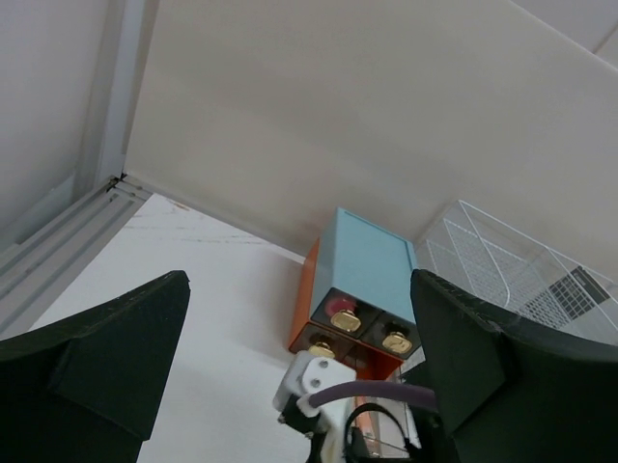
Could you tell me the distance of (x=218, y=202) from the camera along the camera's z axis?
766 mm

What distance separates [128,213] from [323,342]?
15.78 inches

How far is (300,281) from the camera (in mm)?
704

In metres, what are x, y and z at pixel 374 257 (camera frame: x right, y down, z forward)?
(0.101, 0.033, 0.611)

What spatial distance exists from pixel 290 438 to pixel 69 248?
411 mm

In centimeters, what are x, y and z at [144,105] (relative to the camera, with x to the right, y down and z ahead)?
(-30.0, -23.6, 67.3)

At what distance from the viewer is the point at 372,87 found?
62.8 cm

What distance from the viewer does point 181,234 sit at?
0.66m

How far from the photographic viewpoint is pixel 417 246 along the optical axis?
77.8 cm

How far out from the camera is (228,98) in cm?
65.6

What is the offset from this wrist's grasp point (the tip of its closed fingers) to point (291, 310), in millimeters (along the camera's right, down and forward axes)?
(-29, 108, 493)

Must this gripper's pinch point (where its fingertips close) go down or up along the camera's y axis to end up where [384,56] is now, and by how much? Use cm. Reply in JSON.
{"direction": "up", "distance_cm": 30.6}

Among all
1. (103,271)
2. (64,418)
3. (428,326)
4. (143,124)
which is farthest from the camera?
(143,124)

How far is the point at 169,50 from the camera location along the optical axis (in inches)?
24.44

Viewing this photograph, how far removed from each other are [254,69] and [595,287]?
0.72m

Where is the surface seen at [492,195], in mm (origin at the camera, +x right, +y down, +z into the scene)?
(344, -79, 714)

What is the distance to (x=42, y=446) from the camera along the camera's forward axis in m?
0.07

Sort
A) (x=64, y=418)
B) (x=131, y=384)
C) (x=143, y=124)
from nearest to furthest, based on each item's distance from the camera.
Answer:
1. (x=64, y=418)
2. (x=131, y=384)
3. (x=143, y=124)

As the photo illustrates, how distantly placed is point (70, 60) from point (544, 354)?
70.8cm

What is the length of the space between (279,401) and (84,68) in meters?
0.64

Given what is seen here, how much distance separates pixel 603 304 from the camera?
2.163 ft

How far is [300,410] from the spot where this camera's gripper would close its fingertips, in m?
0.12

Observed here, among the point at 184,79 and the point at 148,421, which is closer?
the point at 148,421

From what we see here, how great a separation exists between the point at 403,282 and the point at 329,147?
277mm

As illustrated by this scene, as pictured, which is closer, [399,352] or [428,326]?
[428,326]

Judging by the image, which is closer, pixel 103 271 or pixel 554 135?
pixel 103 271

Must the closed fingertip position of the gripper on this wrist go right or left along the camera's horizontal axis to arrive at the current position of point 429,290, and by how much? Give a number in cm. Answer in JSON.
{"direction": "right", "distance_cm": 4.4}
